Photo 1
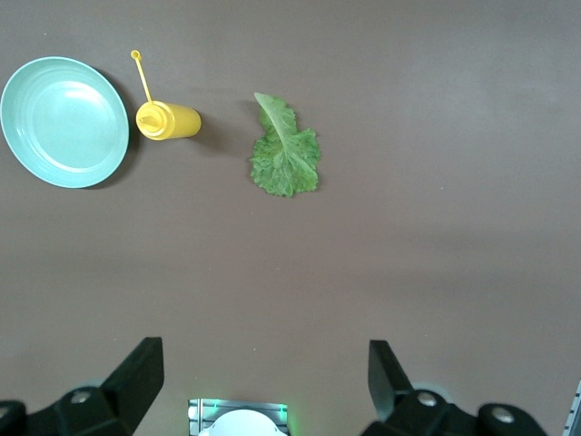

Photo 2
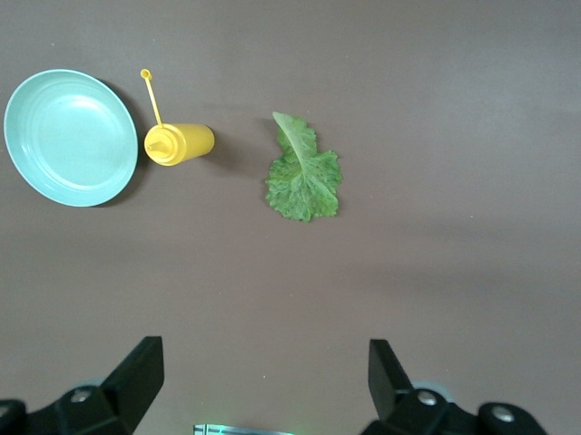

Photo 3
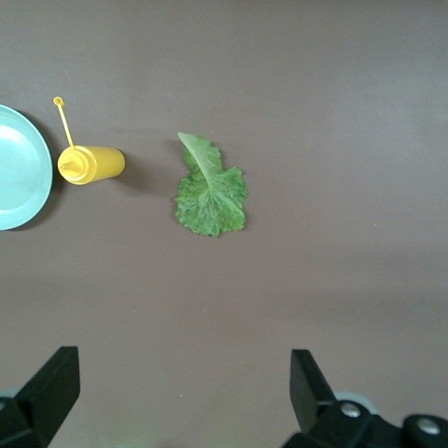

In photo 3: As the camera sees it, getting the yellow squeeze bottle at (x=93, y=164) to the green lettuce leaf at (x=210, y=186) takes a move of 14.3 cm right, 1.5 cm down and 11.2 cm forward.
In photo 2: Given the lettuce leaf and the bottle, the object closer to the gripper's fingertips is the bottle.
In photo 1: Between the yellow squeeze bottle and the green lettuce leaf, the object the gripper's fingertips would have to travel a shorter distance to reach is the yellow squeeze bottle.
